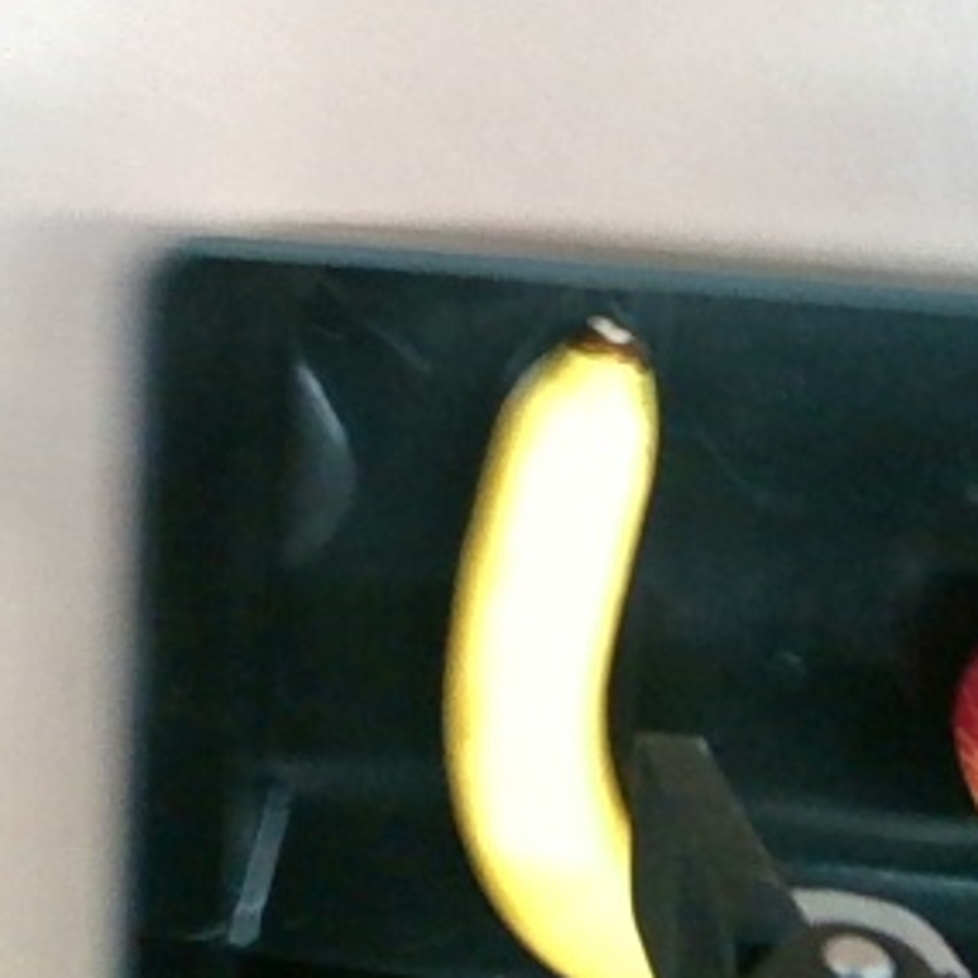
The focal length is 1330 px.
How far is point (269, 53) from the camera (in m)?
0.36
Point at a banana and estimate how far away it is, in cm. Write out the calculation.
Location: (557, 650)
Edges: (548, 355), (555, 973)
Span in pixels = sqrt((555 - 548)^2 + (973 - 355)^2) = 618 px
True span ≈ 16.5 cm
Depth = focal length * true span / span in pixels = 1330 * 16.5 / 618 = 35.5 cm
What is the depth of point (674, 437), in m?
0.36
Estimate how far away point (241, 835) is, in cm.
39.5
